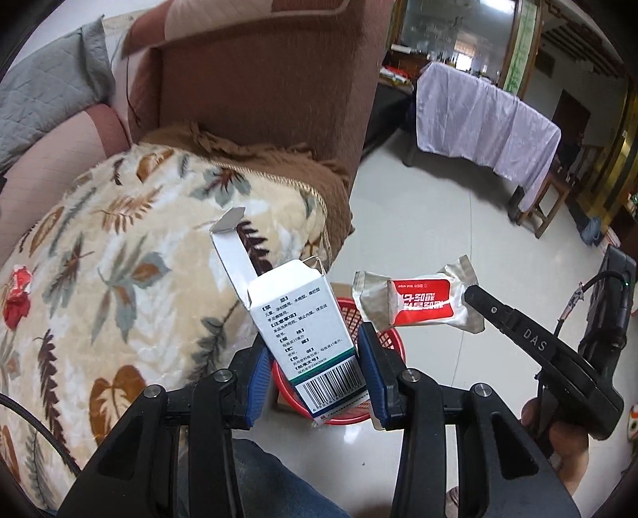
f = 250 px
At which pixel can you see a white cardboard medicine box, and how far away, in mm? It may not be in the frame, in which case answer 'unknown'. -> (x=303, y=331), 101 millimeters
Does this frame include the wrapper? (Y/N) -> Y
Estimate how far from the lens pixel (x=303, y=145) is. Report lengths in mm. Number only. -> 485
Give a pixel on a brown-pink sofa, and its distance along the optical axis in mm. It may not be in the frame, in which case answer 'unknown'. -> (x=259, y=80), 435 millimeters
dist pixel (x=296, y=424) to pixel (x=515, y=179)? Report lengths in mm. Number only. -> 1742
